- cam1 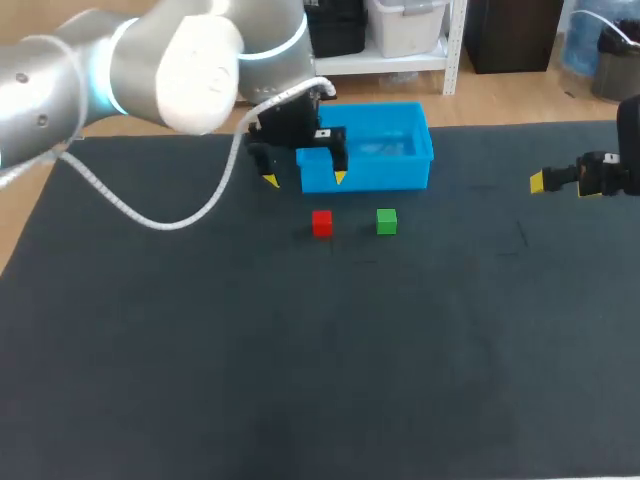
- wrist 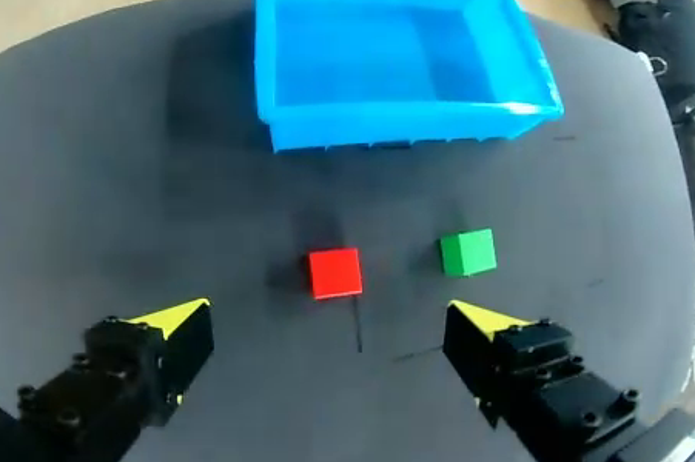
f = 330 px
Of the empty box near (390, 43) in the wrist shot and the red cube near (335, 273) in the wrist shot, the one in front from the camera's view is the red cube.
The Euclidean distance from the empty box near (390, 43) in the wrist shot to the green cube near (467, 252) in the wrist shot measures 19.2 cm.
